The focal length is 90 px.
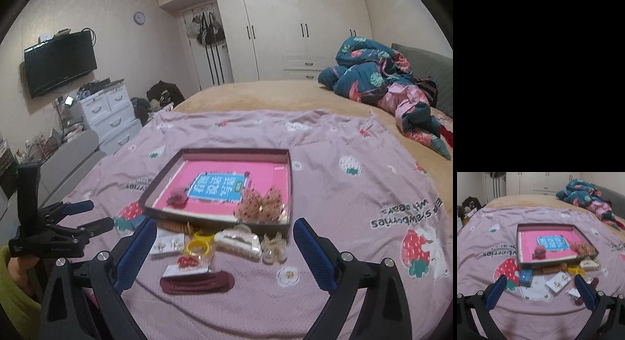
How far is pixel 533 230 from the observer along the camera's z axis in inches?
15.54

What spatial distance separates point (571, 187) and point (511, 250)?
1.460 metres

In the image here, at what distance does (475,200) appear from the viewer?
125.5 cm

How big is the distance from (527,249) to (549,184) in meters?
2.694

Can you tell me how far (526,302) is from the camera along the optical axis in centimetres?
17.7

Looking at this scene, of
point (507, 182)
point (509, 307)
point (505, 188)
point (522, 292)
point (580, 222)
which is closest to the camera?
point (509, 307)

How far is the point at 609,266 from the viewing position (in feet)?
0.912

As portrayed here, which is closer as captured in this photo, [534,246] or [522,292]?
[522,292]

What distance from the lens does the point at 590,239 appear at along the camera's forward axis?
399 mm

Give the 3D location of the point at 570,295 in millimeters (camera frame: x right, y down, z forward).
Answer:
(81, 106, 202)

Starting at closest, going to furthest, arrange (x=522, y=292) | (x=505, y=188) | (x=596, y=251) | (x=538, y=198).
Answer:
(x=522, y=292) < (x=596, y=251) < (x=538, y=198) < (x=505, y=188)

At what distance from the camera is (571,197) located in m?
0.995

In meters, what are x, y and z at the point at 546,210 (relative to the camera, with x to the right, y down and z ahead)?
(0.047, -0.353, 0.595)

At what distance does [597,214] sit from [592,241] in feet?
2.308

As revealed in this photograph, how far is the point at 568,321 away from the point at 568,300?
0.059 metres

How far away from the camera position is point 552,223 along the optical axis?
0.400 meters

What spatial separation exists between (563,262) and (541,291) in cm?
10.6

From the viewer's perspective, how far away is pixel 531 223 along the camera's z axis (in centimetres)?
37.5

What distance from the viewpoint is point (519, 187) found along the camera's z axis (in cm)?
180.9

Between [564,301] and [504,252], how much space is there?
0.244 meters

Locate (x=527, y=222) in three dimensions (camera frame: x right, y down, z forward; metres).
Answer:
(-0.071, -0.176, 0.424)

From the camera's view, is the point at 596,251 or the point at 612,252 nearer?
the point at 596,251
